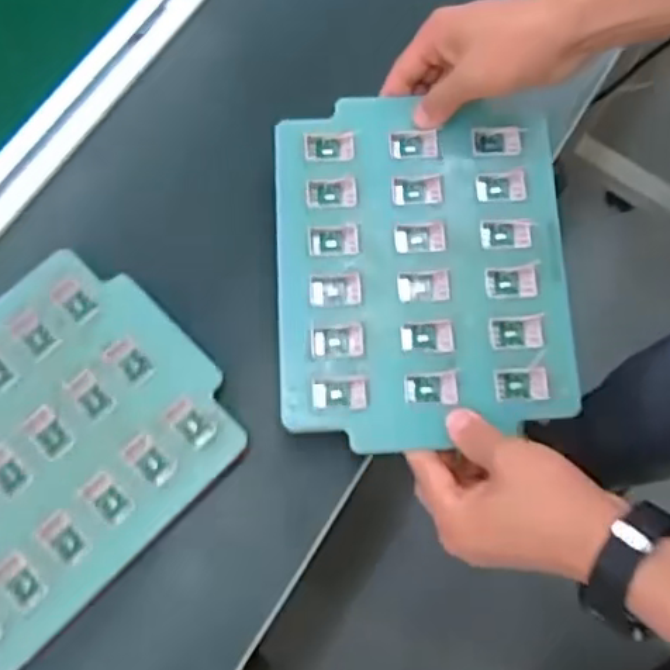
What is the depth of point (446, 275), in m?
0.514
